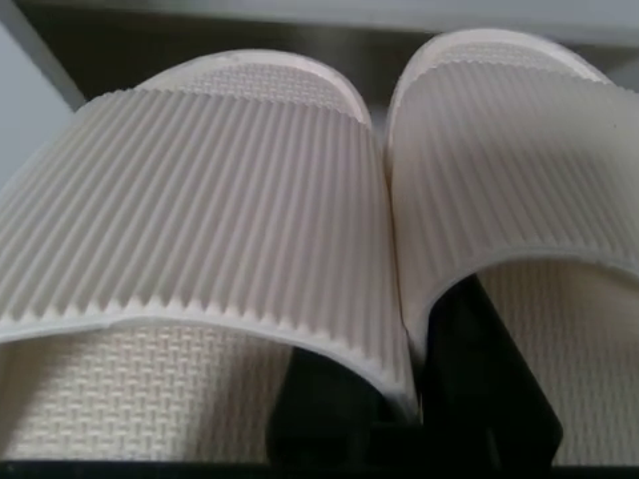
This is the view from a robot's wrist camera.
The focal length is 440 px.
<question>The surface at [21, 148] is it farther from camera than the surface at [39, 59]? Yes or no?</question>
<answer>yes</answer>
<question>The surface at [400, 23] is it farther from camera than the surface at [27, 40]? Yes or no?</question>
<answer>yes</answer>
<question>What is the depth value of the surface at [63, 104]? A rough figure will do.</question>
<answer>17 cm from the camera.</answer>
<question>what depth is the surface at [208, 81] at
A rough figure will do.</question>
<answer>17 cm, roughly.</answer>
<question>Let me know the depth of the surface at [384, 20]. A rough figure will do.</question>
<answer>It's 19 cm away.</answer>
<question>Now find how far the surface at [208, 81] is from the surface at [21, 148]. A rough figure will do.</question>
<answer>Roughly 9 cm in a straight line.</answer>
